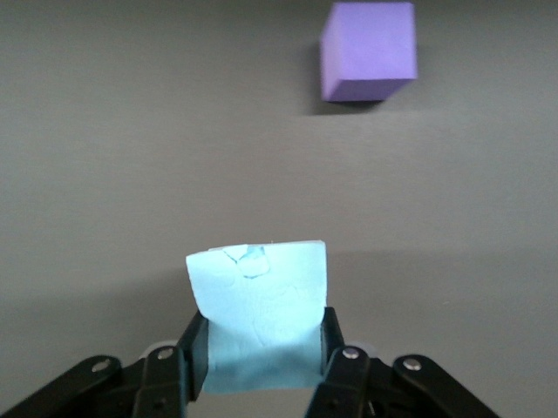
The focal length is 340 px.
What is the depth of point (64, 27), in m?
0.300
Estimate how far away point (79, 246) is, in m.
0.307
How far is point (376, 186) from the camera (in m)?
0.326
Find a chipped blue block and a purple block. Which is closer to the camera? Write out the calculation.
Chipped blue block: pixel (260, 293), depth ≈ 14.3 cm
Purple block: pixel (369, 43), depth ≈ 26.2 cm
Comparison: 14.3 < 26.2
Closer to the camera: chipped blue block
